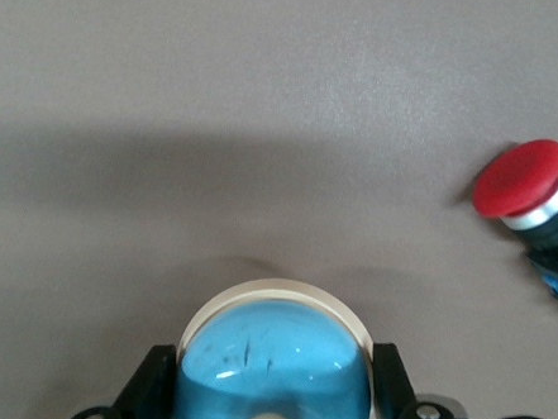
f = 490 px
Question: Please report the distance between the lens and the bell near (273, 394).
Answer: approximately 12.9 cm

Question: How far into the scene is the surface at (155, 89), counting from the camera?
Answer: approximately 19.0 cm

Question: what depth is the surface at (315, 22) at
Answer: approximately 18.4 cm

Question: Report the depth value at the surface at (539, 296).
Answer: approximately 20.0 cm

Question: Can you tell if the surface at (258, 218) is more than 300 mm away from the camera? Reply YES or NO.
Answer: NO

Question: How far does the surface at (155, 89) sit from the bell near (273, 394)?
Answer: approximately 12.1 cm

